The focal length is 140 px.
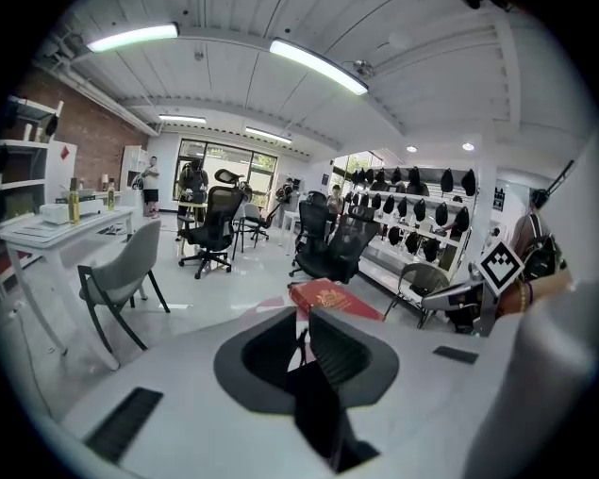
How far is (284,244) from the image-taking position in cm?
315.4

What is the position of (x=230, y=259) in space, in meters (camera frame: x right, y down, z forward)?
(-0.997, 0.295, 1.935)

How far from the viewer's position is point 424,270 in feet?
4.130

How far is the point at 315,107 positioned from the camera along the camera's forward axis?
211.0 centimetres

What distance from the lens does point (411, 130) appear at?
1.760 meters

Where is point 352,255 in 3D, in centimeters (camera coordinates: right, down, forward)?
(54.2, 16.1, 139.9)

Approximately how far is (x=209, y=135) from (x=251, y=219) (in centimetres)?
344.0

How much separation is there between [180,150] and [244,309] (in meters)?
5.349

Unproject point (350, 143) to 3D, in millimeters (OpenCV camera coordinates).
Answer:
(1317, -2500, 3156)

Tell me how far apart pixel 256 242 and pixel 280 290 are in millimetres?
1487

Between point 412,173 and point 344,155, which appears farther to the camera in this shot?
point 344,155

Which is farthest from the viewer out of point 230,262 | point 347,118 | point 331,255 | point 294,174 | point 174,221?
point 294,174

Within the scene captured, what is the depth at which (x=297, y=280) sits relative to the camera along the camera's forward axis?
1820 millimetres

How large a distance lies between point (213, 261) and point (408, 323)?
259.5cm

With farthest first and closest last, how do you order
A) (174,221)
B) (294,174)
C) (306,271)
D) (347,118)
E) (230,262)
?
(294,174)
(174,221)
(347,118)
(230,262)
(306,271)

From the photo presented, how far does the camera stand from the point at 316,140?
10.451ft

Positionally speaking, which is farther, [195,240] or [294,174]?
[294,174]

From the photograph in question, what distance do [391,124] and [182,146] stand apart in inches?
222.67

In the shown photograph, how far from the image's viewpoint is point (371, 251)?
2.813 metres

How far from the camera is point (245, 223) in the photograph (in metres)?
2.537

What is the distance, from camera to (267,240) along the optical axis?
3.154 meters

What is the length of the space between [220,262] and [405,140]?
3703mm
